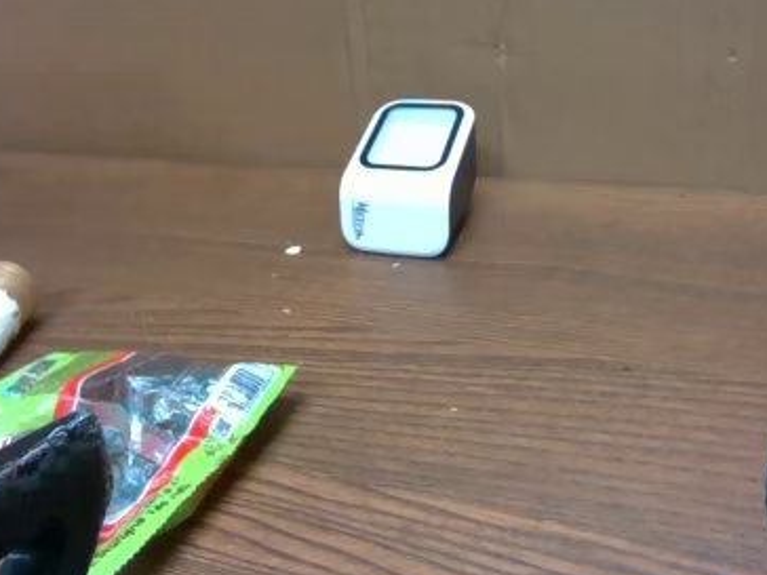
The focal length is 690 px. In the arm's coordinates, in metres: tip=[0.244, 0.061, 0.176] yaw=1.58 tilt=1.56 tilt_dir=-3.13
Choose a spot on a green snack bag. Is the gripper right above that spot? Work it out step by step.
Green snack bag: pixel (180, 405)
Where the gripper would land: below the image
Offset right in the image ~ -0.145 m
Offset up in the image ~ 0.200 m
Image right, in the arm's axes = (cos(yaw), sin(yaw)) = (cos(1.58), sin(1.58)) = (-0.009, 1.000)
Image up, in the arm's axes = (-sin(yaw), cos(yaw)) = (-1.000, -0.009)
Move = offset right * image right + offset up * image up = -0.145 * (-0.009, 1.000) + 0.200 * (-1.000, -0.009) = (-0.199, -0.147) m
Goal = tip + move = (0.244, 0.061) + (-0.199, -0.147) = (0.045, -0.086) m
Length of the move = sqrt((-0.199)**2 + (-0.147)**2) = 0.247 m
Lined up (within 0.02 m)? 0.247 >= 0.02, so no
